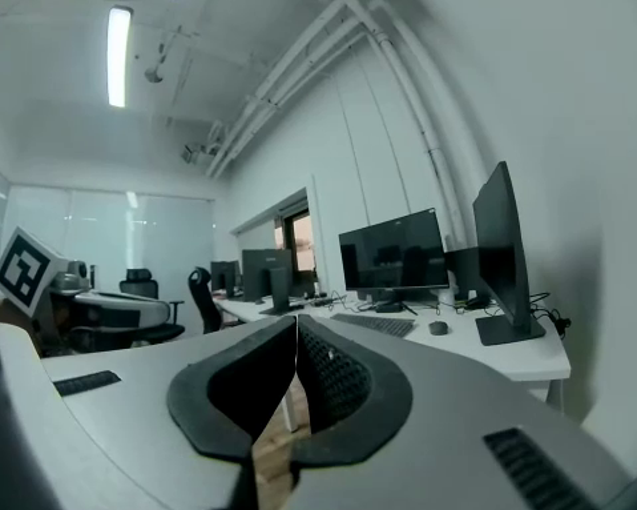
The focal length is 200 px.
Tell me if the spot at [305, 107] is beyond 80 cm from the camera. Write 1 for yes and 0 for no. 1
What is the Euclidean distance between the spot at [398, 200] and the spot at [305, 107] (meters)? I get 1.525 m.
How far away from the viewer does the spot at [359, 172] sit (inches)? The spot at [359, 172] sits about 56.2 in away.
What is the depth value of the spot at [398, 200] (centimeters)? It's about 123.8 cm away.
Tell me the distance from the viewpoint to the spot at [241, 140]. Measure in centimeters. It's about 237.6 cm away.
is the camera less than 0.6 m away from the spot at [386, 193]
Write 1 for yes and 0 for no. 0
